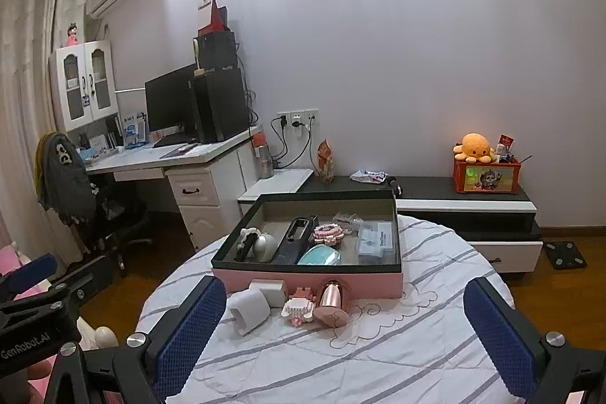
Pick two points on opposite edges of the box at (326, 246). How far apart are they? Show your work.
Real size ≈ 29.0 cm
Endpoints: (217, 251), (398, 243)
Apparent size = √((398 - 217)² + (251 - 243)²) = 181 px
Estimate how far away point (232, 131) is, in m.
1.412
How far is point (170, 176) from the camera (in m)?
1.247
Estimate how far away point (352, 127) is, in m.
1.515
